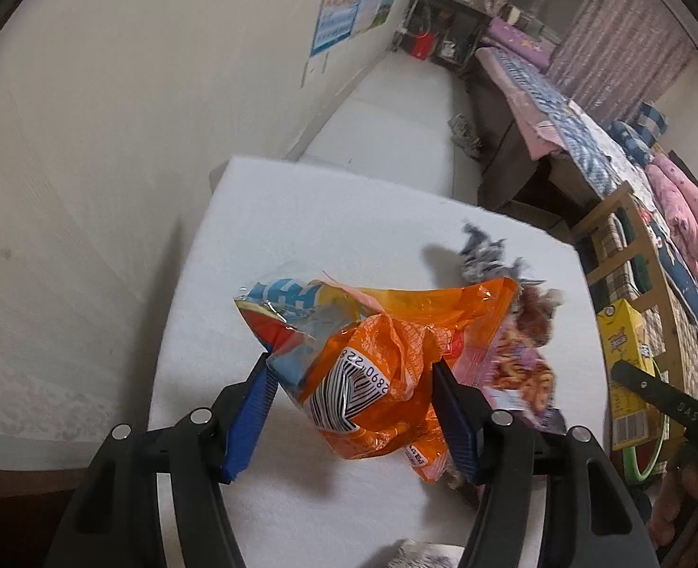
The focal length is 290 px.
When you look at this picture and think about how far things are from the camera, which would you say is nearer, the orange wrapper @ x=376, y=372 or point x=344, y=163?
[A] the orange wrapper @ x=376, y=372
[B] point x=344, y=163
A
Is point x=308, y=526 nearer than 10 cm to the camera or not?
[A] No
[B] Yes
A
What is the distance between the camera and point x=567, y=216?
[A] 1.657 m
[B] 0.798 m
B
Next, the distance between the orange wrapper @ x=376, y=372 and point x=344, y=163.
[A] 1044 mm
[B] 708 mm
A
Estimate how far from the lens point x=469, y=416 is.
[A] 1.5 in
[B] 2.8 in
B
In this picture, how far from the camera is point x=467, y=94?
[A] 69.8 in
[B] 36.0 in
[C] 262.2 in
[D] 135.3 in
A
